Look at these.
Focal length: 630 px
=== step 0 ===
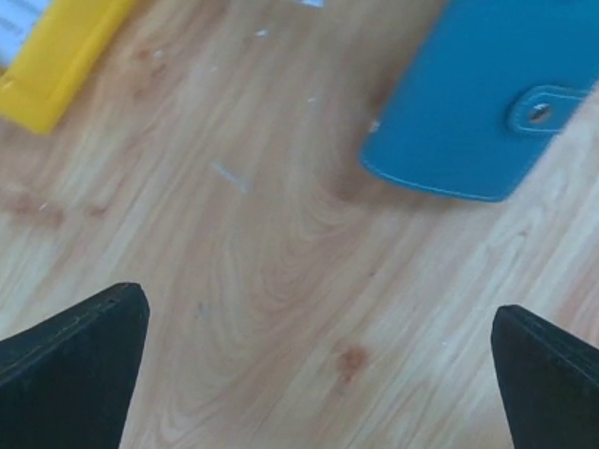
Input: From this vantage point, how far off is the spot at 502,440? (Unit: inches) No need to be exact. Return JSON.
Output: {"answer_in": 11}
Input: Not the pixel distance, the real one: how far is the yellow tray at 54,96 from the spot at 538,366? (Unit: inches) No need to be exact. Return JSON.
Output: {"answer_in": 9}
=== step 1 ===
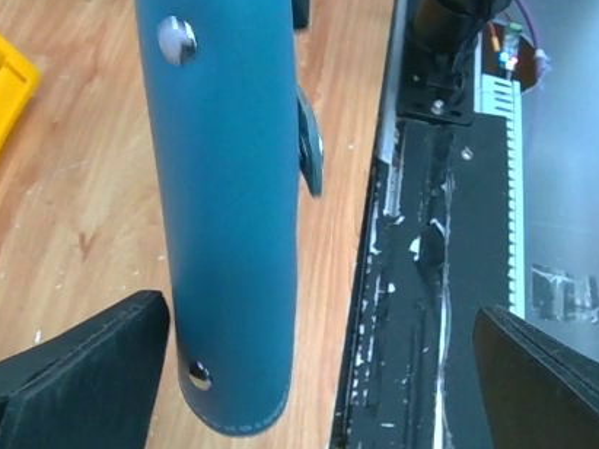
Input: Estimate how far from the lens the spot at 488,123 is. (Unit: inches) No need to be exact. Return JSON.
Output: {"answer_in": 23}
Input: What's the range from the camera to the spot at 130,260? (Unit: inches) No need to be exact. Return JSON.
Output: {"answer_in": 18}
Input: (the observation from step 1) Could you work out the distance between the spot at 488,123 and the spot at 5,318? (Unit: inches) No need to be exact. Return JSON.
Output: {"answer_in": 17}
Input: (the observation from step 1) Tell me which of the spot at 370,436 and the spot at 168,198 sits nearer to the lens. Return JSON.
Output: {"answer": "spot at 168,198"}
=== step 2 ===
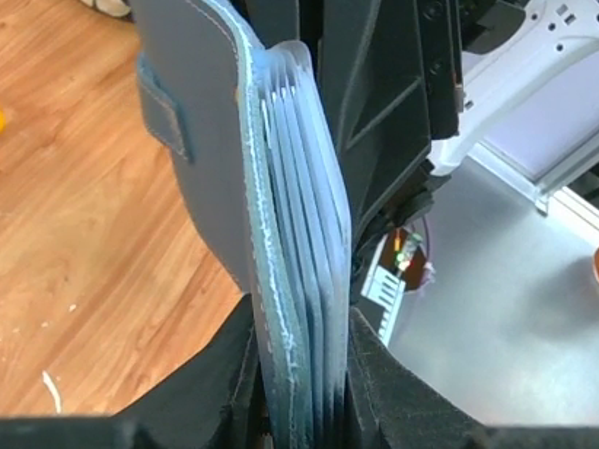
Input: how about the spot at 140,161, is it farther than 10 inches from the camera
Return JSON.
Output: {"answer": true}
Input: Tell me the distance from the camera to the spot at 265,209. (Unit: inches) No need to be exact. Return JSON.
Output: {"answer_in": 4}
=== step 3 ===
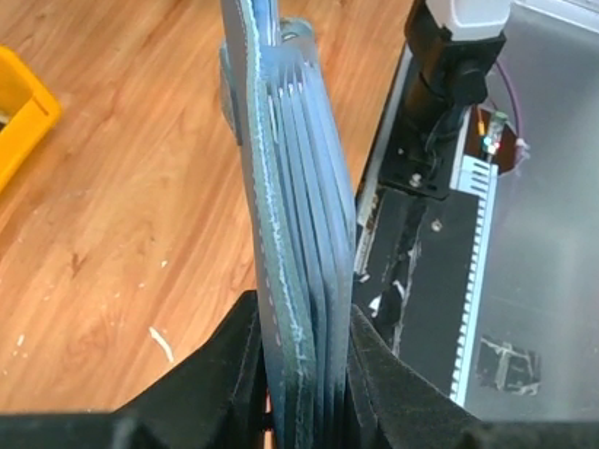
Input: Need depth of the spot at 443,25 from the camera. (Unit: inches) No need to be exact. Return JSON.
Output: {"answer_in": 21}
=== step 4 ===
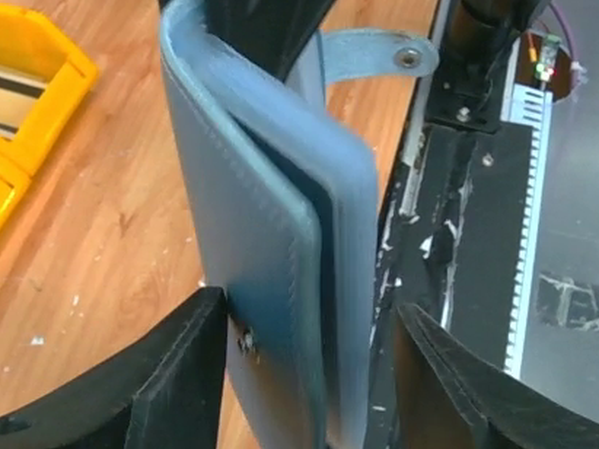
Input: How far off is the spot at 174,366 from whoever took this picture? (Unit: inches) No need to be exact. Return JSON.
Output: {"answer_in": 4}
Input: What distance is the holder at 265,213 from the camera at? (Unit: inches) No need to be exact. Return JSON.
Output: {"answer_in": 5}
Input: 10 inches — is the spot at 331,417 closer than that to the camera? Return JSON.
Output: {"answer": true}
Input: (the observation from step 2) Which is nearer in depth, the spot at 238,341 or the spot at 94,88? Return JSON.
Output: {"answer": "spot at 238,341"}
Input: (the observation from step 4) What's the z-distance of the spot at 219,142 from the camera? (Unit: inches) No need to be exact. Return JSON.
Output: {"answer_in": 5}
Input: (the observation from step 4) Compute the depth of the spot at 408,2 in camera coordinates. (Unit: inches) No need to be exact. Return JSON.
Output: {"answer_in": 26}
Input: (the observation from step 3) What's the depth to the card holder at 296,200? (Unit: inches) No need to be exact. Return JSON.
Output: {"answer_in": 4}
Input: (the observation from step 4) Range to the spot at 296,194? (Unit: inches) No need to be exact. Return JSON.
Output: {"answer_in": 4}
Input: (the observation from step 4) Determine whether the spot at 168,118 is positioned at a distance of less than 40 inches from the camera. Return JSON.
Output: {"answer": true}
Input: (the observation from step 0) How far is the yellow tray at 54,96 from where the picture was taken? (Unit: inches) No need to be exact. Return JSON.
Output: {"answer_in": 11}
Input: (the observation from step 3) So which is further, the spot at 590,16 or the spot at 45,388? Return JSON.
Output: {"answer": "spot at 590,16"}
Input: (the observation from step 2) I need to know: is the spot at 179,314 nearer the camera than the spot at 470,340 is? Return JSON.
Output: {"answer": true}
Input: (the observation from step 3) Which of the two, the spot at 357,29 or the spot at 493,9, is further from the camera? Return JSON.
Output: {"answer": "spot at 357,29"}
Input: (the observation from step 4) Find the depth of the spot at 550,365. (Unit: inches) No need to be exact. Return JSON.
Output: {"answer_in": 19}
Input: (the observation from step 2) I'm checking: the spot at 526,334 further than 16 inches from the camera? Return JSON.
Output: {"answer": true}
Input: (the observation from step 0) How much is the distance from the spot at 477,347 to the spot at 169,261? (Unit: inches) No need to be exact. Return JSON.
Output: {"answer_in": 6}
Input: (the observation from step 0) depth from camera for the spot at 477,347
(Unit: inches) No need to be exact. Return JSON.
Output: {"answer_in": 12}
